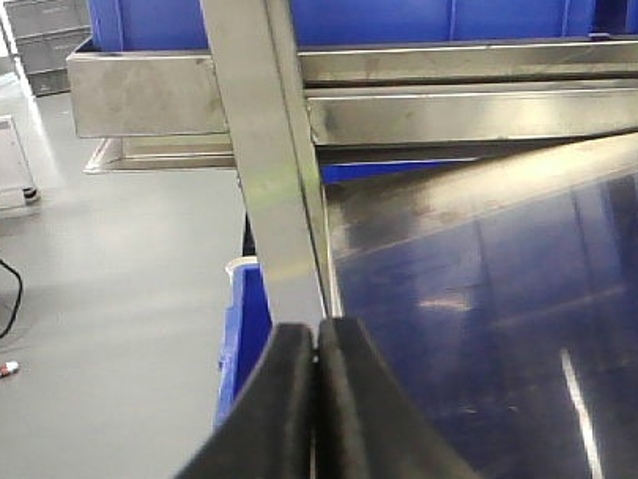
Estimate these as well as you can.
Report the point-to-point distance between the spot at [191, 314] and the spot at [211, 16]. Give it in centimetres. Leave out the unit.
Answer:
168.8
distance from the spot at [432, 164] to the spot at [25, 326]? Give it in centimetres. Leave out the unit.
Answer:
189.0
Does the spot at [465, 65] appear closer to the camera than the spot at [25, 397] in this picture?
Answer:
Yes.
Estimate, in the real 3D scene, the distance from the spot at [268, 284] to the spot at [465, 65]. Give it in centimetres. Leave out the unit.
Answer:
24.9
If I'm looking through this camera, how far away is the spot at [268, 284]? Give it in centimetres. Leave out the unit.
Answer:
65.9
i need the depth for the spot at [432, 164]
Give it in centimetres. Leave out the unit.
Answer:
64.8
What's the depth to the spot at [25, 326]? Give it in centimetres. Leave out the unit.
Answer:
226.2
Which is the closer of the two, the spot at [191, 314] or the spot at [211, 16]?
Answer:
spot at [211, 16]
